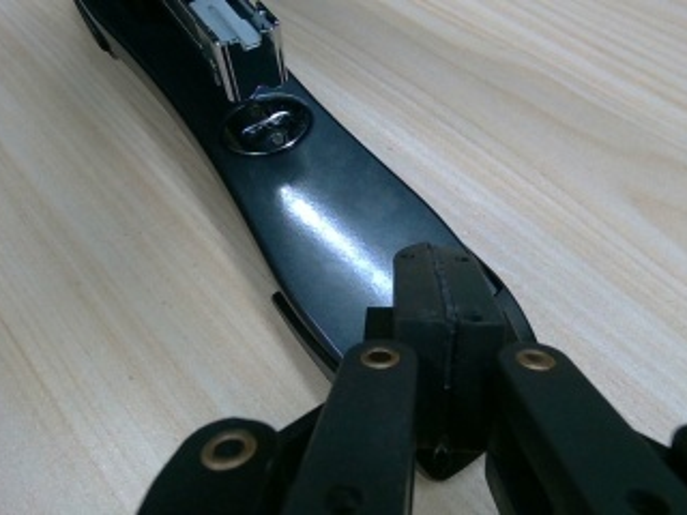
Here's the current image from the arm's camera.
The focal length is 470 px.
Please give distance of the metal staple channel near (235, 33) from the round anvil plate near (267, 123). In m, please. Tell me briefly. approx 0.03 meters
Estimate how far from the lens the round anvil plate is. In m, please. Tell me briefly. It's about 0.14 meters away.
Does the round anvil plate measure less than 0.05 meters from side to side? Yes.
